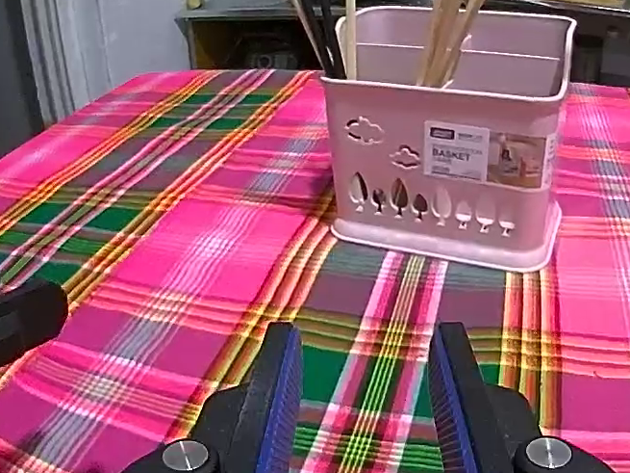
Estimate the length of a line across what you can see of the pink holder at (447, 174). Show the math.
Actual size ≈ 13.7 cm
Opposite edges: (328, 126), (555, 145)
Size in the image = √((555 - 328)² + (145 - 126)²) = 228 px
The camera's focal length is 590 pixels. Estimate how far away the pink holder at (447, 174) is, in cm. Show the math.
Distance = focal length × actual size / size in the image = 590 × 13.7 / 228 = 35.5 cm
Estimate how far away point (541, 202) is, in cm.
33.2
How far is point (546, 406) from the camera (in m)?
0.252
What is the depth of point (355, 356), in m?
0.291
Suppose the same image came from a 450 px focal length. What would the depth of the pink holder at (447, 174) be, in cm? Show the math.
Distance = focal length × actual size / size in the image = 450 × 13.7 / 228 = 27.0 cm
